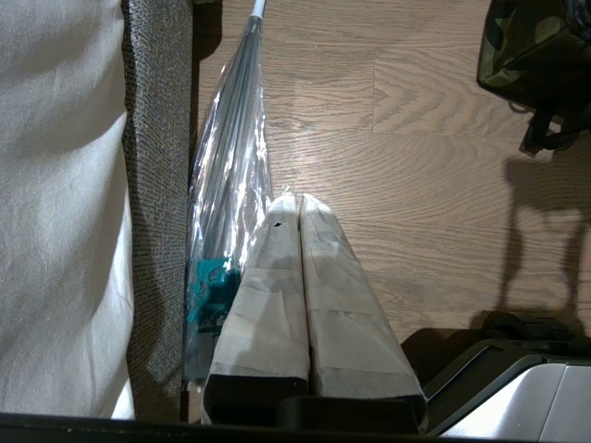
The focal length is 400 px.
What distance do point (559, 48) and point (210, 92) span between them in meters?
0.44

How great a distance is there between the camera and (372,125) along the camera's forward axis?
60.8 cm

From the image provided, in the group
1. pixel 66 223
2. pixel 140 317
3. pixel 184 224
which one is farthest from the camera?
pixel 184 224

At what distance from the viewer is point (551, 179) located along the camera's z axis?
62.8 cm

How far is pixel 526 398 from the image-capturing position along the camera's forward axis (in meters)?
0.35

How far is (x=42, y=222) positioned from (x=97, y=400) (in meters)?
0.11

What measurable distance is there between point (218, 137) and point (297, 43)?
190mm

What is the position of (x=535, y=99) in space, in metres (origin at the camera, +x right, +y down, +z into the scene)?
(0.342, -0.174, 0.611)

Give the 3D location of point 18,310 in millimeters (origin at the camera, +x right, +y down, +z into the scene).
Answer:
(-113, 36, 153)

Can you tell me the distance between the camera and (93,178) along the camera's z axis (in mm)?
210

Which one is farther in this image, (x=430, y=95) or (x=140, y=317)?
(x=430, y=95)

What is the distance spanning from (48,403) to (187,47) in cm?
39.2

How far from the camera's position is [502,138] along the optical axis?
62.3 cm

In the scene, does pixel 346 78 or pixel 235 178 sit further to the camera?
pixel 346 78

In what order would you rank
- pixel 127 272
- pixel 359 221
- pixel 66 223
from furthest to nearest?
pixel 359 221
pixel 127 272
pixel 66 223

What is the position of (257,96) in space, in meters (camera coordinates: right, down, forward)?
(-0.056, -0.177, 0.572)

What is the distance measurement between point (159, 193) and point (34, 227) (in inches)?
6.48

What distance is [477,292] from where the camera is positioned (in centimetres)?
61.2

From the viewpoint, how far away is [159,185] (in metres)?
0.33

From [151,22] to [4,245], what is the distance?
217 mm

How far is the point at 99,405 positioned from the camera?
0.22 metres

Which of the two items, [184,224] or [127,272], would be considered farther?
[184,224]

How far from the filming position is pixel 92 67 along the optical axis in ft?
0.67
